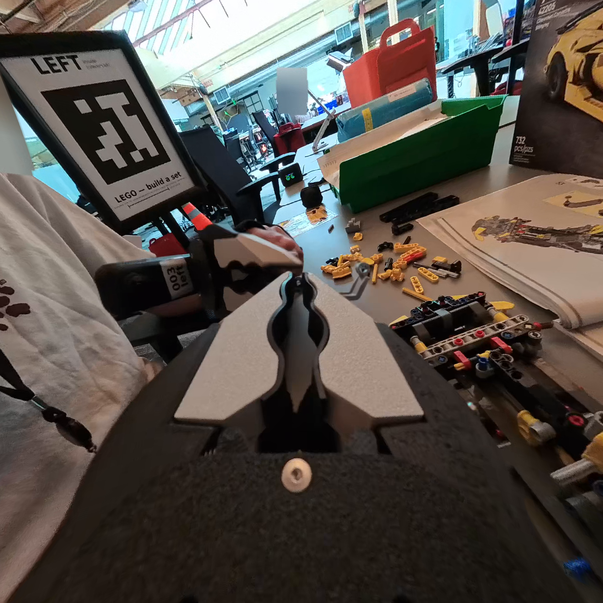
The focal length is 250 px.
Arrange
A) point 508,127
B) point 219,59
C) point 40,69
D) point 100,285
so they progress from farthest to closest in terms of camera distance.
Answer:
point 219,59, point 508,127, point 40,69, point 100,285

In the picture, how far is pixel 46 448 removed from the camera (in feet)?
0.752

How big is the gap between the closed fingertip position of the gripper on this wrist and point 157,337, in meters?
0.410

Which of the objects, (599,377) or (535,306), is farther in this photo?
(535,306)

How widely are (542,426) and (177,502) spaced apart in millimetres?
179

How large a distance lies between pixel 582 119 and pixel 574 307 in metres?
0.306

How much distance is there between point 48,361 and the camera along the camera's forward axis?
0.827 ft

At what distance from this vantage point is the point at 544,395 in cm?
13.8

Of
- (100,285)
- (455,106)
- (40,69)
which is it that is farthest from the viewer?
(455,106)

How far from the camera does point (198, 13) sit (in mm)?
4481

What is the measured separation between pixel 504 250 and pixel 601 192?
0.501 ft

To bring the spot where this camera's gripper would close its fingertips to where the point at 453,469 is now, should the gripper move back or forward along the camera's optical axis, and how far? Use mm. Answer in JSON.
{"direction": "back", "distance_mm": 98}

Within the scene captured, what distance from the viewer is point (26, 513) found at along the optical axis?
205 millimetres

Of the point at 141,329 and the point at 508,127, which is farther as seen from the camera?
the point at 508,127

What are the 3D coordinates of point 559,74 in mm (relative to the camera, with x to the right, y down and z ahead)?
(334, -293, 327)

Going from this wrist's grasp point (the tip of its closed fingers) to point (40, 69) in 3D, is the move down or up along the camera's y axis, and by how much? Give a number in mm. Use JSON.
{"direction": "up", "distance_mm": 367}

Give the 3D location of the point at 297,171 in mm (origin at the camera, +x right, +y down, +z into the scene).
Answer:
(-14, -455, 884)

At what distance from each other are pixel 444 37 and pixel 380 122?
211.12 inches

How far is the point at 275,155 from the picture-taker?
120.67 inches

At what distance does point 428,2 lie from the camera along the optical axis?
14.680ft

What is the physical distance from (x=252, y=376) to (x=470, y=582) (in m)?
0.058

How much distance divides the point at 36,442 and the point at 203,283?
200 mm

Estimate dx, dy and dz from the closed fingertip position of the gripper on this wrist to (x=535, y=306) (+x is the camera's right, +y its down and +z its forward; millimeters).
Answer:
(205, 20, 69)

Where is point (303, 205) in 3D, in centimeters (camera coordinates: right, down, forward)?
(0.6, -24.5, 64.3)

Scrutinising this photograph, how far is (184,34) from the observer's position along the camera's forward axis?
4.617 meters

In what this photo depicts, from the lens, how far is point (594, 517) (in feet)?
0.371
